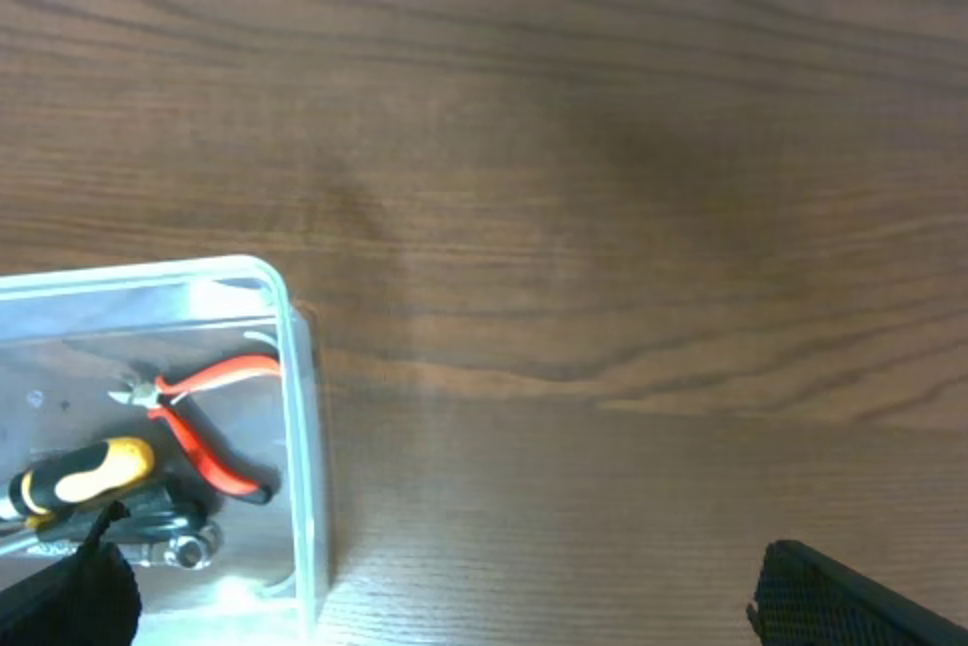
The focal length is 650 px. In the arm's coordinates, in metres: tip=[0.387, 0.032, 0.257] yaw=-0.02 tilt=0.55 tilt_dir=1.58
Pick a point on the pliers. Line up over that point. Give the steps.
Pliers: pixel (155, 397)
Going straight down, the gripper lands at: (451, 479)
Gap right in the image ≈ -0.168 m
Gap up in the image ≈ 0.044 m
Image right, in the arm's axes = (cos(yaw), sin(yaw)) = (cos(-0.02), sin(-0.02)) = (1.000, -0.020)
Image up, in the arm's axes = (-sin(yaw), cos(yaw)) = (0.020, 1.000)
Move = gap right * image right + gap up * image up = -0.168 * (1.000, -0.020) + 0.044 * (0.020, 1.000) = (-0.167, 0.047) m
New position = tip + move = (0.387, 0.032) + (-0.167, 0.047) = (0.220, 0.079) m
Length of the move = sqrt((-0.167)^2 + 0.047^2) = 0.173 m
Lined up before the move (within 0.02 m)? 0.173 >= 0.02, so no
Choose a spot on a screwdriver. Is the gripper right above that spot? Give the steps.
Screwdriver: pixel (111, 463)
Going straight down, the gripper lands at: (451, 479)
Gap right in the image ≈ -0.172 m
Gap up in the image ≈ 0.009 m
Image right, in the arm's axes = (cos(yaw), sin(yaw)) = (cos(-0.02), sin(-0.02)) = (1.000, -0.020)
Image up, in the arm's axes = (-sin(yaw), cos(yaw)) = (0.020, 1.000)
Move = gap right * image right + gap up * image up = -0.172 * (1.000, -0.020) + 0.009 * (0.020, 1.000) = (-0.172, 0.012) m
New position = tip + move = (0.387, 0.032) + (-0.172, 0.012) = (0.215, 0.044) m
Length of the move = sqrt((-0.172)^2 + 0.012^2) = 0.172 m
Lined up (within 0.02 m)? 0.172 >= 0.02, so no
